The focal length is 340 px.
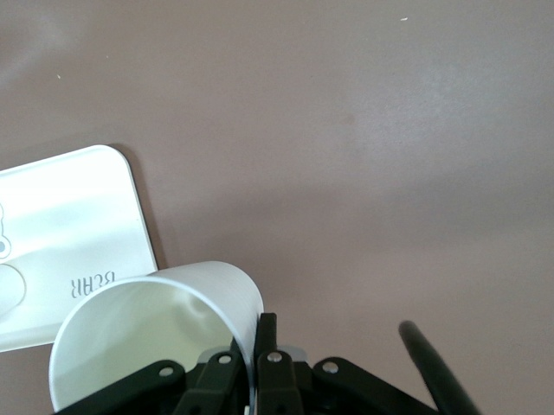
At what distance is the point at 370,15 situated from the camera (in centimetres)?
33.2

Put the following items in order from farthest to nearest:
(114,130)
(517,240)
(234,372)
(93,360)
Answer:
(114,130)
(517,240)
(93,360)
(234,372)

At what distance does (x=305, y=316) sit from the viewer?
1.256ft

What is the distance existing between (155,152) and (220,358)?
311 millimetres

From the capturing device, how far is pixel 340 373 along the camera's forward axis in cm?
10.5

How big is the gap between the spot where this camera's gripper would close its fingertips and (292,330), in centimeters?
23.9

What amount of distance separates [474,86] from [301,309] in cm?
29.4

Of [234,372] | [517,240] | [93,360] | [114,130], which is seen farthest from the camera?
[114,130]

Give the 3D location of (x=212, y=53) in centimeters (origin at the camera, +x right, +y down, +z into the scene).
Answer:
(-7.1, -16.7, 35.7)

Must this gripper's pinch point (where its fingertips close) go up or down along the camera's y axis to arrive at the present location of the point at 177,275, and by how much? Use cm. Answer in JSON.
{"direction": "up", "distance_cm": 3.3}

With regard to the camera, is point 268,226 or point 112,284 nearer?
point 112,284

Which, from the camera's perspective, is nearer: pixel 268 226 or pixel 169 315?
pixel 169 315

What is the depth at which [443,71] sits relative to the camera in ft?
1.084

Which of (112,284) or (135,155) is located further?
(135,155)

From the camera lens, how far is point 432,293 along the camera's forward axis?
36.1 centimetres

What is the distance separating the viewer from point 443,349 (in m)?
0.367

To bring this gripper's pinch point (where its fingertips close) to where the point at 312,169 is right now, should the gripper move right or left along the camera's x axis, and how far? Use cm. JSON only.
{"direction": "right", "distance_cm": 4.7}

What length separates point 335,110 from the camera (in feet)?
1.145

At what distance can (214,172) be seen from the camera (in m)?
0.374

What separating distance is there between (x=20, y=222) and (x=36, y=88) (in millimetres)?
164

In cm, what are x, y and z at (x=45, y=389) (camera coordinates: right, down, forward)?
(-31.0, 24.0, 44.1)

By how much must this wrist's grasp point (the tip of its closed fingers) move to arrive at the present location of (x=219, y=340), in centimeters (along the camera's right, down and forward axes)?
(-2.5, 1.9, 3.7)

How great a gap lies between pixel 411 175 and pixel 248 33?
0.741 ft

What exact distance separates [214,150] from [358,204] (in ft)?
0.553

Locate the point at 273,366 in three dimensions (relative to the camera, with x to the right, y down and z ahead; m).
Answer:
(-0.002, 0.053, 0.112)

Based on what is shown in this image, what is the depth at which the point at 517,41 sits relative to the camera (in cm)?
31.9

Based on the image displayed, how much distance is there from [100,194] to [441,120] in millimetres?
385
